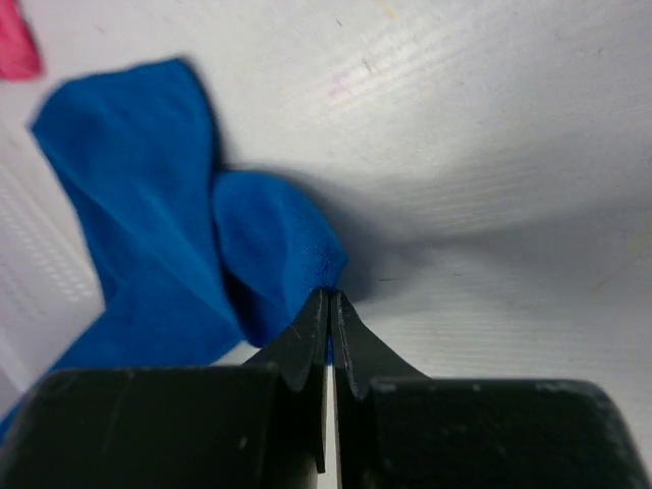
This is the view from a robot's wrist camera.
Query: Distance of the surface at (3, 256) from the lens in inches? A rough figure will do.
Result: 16
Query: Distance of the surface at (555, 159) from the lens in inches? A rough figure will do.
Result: 5
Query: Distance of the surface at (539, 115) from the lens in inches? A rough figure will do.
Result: 4
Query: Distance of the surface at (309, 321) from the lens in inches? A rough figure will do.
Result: 4
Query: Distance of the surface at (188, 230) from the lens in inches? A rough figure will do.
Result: 8
